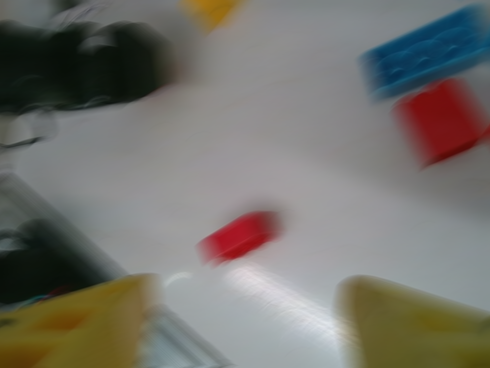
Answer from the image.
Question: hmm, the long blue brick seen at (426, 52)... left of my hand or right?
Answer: right

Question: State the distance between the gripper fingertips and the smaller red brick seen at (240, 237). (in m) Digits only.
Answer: 0.142

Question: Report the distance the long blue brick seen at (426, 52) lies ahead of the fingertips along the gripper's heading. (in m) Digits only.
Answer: 0.145

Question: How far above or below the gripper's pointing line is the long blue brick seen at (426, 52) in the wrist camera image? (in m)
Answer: up 0.061

